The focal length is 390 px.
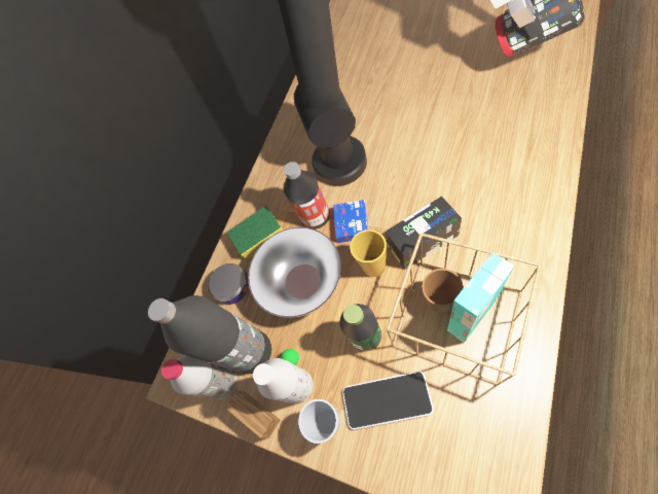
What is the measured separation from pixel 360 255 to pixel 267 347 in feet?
0.835

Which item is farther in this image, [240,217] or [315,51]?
[240,217]

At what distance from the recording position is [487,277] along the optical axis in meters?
0.557

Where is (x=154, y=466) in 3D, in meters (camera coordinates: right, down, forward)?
(-0.727, 0.916, 1.631)

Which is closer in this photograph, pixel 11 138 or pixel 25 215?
pixel 11 138

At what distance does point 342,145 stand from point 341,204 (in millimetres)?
124

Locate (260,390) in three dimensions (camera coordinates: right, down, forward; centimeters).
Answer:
(-10.8, 22.7, 62.0)

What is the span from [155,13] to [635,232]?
1.067 m

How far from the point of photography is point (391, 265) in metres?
0.801

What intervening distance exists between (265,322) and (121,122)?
0.541 metres

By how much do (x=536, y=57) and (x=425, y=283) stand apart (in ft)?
2.180

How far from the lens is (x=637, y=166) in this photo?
726 millimetres

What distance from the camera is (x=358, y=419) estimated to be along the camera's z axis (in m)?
0.686

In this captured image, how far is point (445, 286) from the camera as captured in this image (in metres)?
0.738

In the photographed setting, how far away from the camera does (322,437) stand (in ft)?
2.138

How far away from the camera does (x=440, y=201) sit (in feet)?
2.469

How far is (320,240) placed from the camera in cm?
80.6

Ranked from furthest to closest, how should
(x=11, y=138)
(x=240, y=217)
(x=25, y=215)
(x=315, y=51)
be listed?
(x=240, y=217) > (x=25, y=215) > (x=11, y=138) > (x=315, y=51)

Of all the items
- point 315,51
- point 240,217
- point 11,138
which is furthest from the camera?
point 240,217

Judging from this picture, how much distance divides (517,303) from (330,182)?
461 mm

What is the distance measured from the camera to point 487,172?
84.2 cm

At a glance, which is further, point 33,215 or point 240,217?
point 240,217

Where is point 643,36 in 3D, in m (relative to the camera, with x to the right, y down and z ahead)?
(0.688, -0.461, 0.857)
